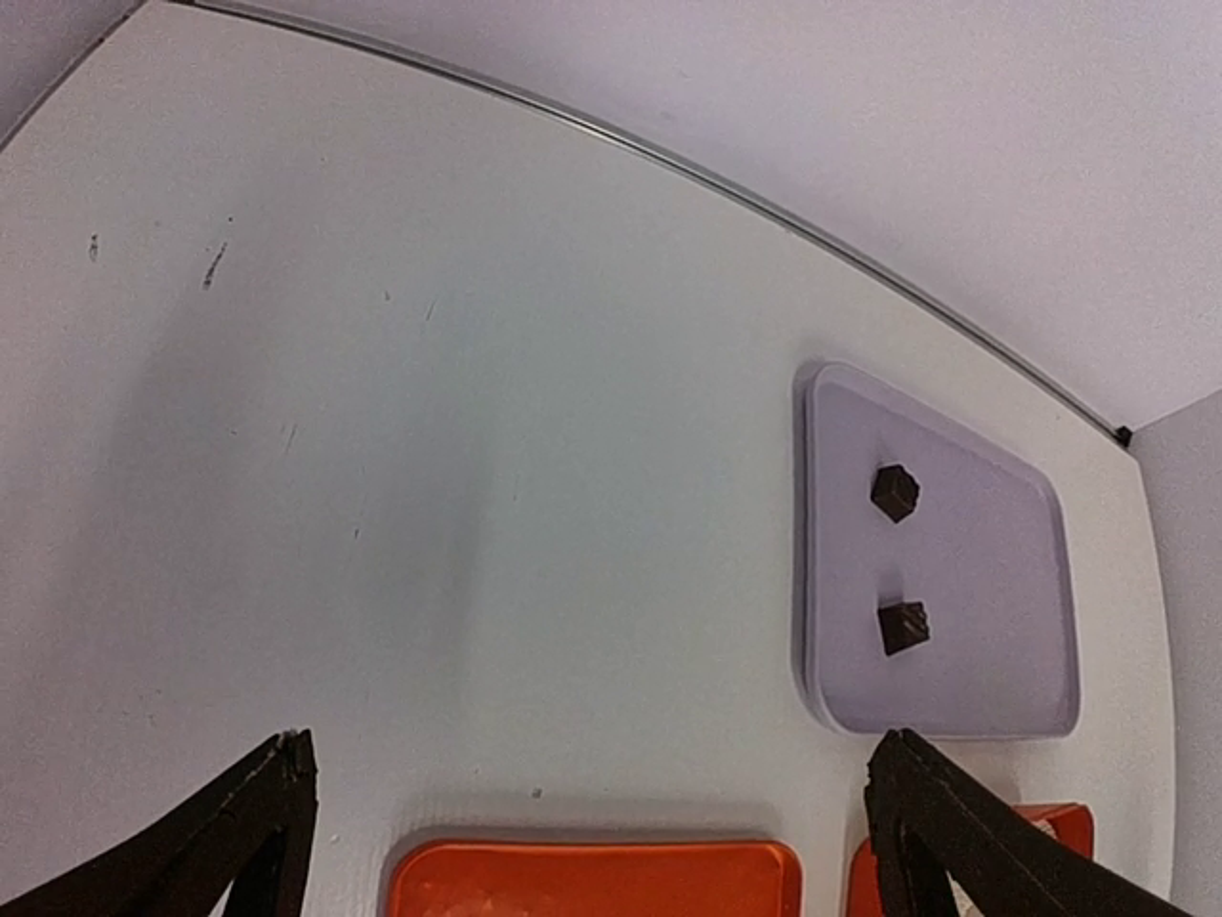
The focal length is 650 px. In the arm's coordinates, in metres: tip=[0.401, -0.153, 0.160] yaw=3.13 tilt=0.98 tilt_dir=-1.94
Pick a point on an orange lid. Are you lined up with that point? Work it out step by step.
Orange lid: at (594, 870)
Going straight down, the gripper lands at: (405, 750)
Gap right in the image ≈ 0.077 m
Gap up in the image ≈ -0.048 m
Image right, in the arm's axes = (cos(yaw), sin(yaw)) = (cos(3.13), sin(3.13)) = (-1.000, 0.012)
Image up, in the arm's axes = (-sin(yaw), cos(yaw)) = (-0.012, -1.000)
Move = gap right * image right + gap up * image up = 0.077 * (-1.000, 0.012) + (-0.048) * (-0.012, -1.000) = (-0.076, 0.049) m
New position = tip + move = (0.401, -0.153) + (-0.076, 0.049) = (0.325, -0.104) m
Distance to move = sqrt((-0.076)^2 + 0.049^2) = 0.090 m
Lined up (within 0.02 m)? 0.090 >= 0.02, so no
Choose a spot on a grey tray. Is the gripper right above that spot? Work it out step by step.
Grey tray: at (1003, 575)
Going straight down, the gripper lands at: (405, 750)
Gap right in the image ≈ 0.401 m
Gap up in the image ≈ 0.098 m
Image right, in the arm's axes = (cos(yaw), sin(yaw)) = (cos(3.13), sin(3.13)) = (-1.000, 0.012)
Image up, in the arm's axes = (-sin(yaw), cos(yaw)) = (-0.012, -1.000)
Move = gap right * image right + gap up * image up = 0.401 * (-1.000, 0.012) + 0.098 * (-0.012, -1.000) = (-0.402, -0.093) m
New position = tip + move = (0.401, -0.153) + (-0.402, -0.093) = (-0.001, -0.246) m
Distance to move = sqrt((-0.402)^2 + (-0.093)^2) = 0.413 m
Lined up (within 0.02 m)? 0.413 >= 0.02, so no
